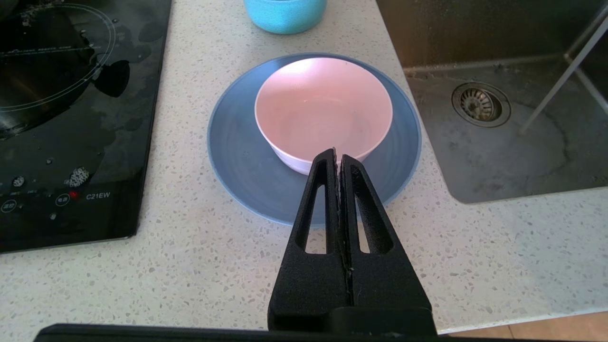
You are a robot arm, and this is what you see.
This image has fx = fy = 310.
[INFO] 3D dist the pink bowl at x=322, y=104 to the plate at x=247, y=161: 98 mm
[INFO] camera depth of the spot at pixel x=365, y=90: 292 mm
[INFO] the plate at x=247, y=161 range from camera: 289 mm
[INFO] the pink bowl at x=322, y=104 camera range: 318 mm
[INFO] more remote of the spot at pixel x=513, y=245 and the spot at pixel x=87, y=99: the spot at pixel x=87, y=99
